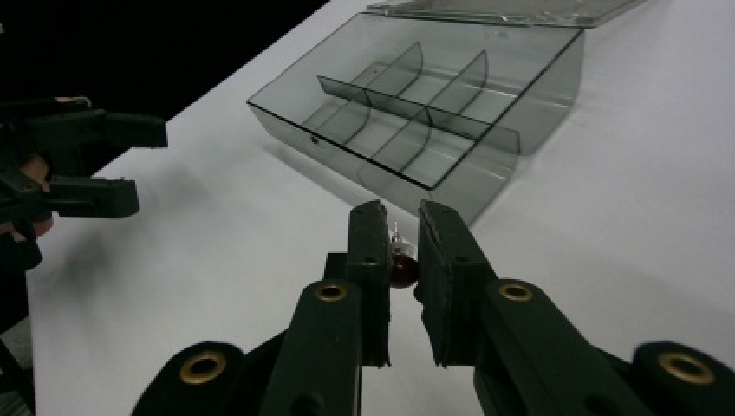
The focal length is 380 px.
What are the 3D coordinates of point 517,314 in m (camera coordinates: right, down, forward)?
(0.025, 0.018, 0.062)

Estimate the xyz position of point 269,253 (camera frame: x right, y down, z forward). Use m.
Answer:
(-0.060, 0.029, 0.232)

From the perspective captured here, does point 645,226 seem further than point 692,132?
No

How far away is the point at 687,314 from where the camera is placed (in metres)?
0.135

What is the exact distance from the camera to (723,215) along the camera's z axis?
15.2cm

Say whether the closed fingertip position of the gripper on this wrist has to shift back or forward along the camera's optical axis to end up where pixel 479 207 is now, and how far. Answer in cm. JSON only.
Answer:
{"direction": "forward", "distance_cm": 7.8}

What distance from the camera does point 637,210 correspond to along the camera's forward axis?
166 mm

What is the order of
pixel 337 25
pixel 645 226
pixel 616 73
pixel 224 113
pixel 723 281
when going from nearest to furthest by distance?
pixel 723 281 < pixel 645 226 < pixel 616 73 < pixel 224 113 < pixel 337 25

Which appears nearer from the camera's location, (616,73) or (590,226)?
(590,226)

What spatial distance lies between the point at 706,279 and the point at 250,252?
0.225 metres

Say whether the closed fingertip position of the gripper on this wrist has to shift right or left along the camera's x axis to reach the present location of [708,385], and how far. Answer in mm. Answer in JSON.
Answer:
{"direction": "right", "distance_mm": 37}

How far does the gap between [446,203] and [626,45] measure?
17.7cm

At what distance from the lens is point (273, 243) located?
0.780ft

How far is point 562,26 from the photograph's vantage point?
19.4 centimetres

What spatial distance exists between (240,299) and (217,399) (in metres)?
0.179

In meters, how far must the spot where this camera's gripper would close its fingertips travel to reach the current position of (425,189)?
0.050

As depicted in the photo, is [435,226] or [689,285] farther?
[689,285]

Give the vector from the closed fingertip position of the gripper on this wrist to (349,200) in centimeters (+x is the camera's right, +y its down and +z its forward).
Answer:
(-2.0, -1.1, 12.6)

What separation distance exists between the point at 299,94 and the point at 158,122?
0.352ft

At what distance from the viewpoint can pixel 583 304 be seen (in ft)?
0.492

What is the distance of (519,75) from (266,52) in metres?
0.323

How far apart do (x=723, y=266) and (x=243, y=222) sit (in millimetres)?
251

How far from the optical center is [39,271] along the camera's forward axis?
319 millimetres

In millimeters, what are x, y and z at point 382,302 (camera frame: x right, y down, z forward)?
(3, 19, 77)

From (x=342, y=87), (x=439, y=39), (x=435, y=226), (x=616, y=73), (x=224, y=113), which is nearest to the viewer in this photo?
(x=435, y=226)

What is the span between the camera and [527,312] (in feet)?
0.206

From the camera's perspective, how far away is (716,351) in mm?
126
